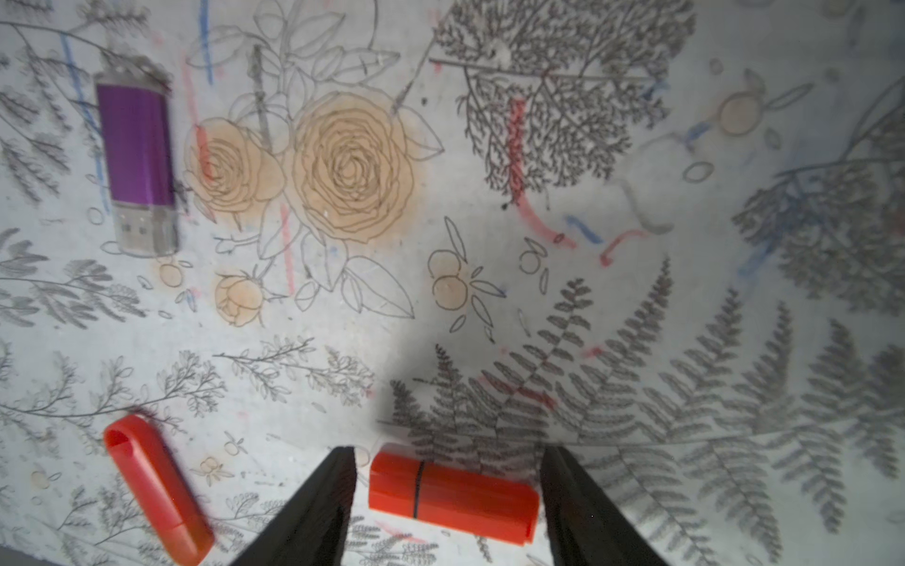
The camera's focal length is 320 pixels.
hand move to the capped red-orange drive at (453, 495) (centimeters; use signs: + is right and down and forward) = (+0.1, +1.6, +0.1)
the slim red drive at (156, 491) alignment move from the gripper's centerline (centimeters; count right and down as positive) = (-11.4, +3.5)
lateral correction for the purple flash drive at (138, 156) (centimeters; use signs: + is right) = -9.3
fingertip plane to the slim red drive at (156, 491) (centimeters) = 1.3
forward gap from the gripper tips along the approach axis to the purple flash drive at (138, 156) (centimeters) = 3.7
